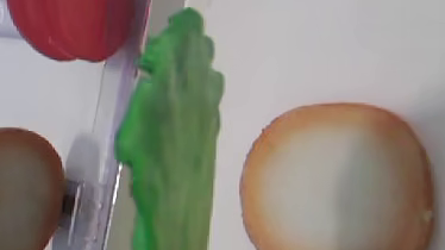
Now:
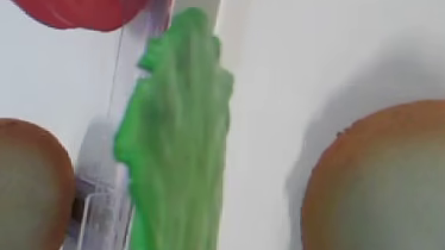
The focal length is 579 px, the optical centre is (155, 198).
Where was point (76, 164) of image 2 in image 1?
[65, 167]
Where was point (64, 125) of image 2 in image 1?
[55, 139]
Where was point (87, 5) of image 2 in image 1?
[82, 40]
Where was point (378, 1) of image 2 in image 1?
[288, 39]
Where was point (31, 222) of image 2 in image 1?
[32, 209]
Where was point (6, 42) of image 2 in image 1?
[5, 75]
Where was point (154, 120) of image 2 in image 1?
moved
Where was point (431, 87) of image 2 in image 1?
[324, 96]
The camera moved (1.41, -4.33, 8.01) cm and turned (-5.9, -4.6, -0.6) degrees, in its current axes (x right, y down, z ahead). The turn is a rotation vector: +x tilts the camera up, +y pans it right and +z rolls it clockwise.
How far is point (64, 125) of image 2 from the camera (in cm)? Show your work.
Same point in image 1: (55, 139)
Lens distortion: small
Corrected for the turn = (55, 139) rotated by (5.9, 4.6, 0.6) degrees = (102, 78)
Shift in y = 78 - 125 = -47 px
Pixels from centre = 78 - 198 = -120 px
Depth = (focal length * move down - pixels from centre * move ahead) / shift = (579 * (-4.33) - (-120) * 8.01) / (-47) = (-2507.07 - (-961.2)) / (-47) = -1545.87 / (-47) = 32.9 cm
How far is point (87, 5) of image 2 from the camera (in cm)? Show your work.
Same point in image 1: (82, 40)
Lens distortion: small
Corrected for the turn = (82, 40) rotated by (5.9, 4.6, 0.6) degrees = (129, -25)
Shift in x = 129 - 87 = 42 px
Pixels from centre = 129 - 155 = -26 px
Depth = (focal length * move right - pixels from centre * move ahead) / shift = (579 * 1.41 - (-26) * 8.01) / 42 = (816.39 - (-208.26)) / 42 = 1024.65 / 42 = 24.4 cm
